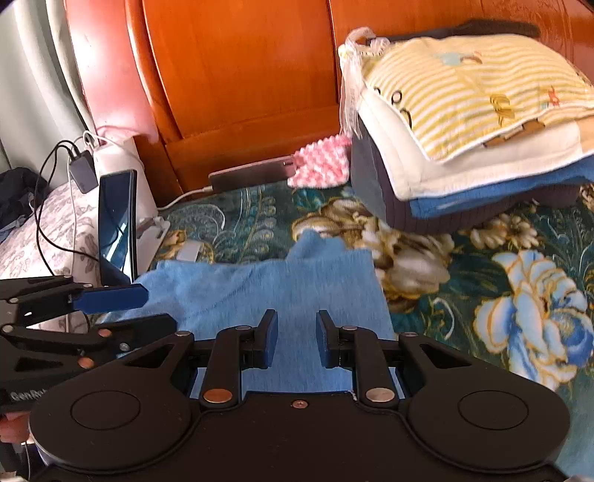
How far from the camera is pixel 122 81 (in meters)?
0.319

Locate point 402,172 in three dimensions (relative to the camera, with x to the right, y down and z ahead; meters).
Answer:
(0.100, -0.074, 0.255)

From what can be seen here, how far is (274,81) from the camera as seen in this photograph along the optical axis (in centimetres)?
36.4

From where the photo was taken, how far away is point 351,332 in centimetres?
9.4

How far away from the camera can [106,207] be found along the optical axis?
0.317 m

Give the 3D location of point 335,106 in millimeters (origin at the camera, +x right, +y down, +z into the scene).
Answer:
(55, -231, 408)

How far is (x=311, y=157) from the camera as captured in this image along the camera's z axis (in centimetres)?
45.5

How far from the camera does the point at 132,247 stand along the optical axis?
319 millimetres

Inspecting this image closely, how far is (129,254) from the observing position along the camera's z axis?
319 millimetres

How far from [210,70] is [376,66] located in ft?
0.774

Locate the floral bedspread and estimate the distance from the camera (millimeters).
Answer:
[501,297], 264 millimeters

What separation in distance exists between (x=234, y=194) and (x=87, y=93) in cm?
34.7

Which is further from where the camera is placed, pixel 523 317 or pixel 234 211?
pixel 234 211

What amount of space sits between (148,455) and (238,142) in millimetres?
455

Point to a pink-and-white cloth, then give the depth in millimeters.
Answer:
(323, 163), 446 millimeters

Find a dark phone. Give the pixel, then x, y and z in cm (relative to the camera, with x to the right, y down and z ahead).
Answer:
(117, 223), at (-25.2, -3.4, 31.7)

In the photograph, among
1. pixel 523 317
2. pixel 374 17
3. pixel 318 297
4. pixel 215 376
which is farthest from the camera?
pixel 374 17

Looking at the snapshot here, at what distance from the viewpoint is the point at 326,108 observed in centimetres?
41.0

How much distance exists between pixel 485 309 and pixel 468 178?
148mm

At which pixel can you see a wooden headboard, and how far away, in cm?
(241, 74), 34.6 cm

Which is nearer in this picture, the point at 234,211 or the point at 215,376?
the point at 215,376
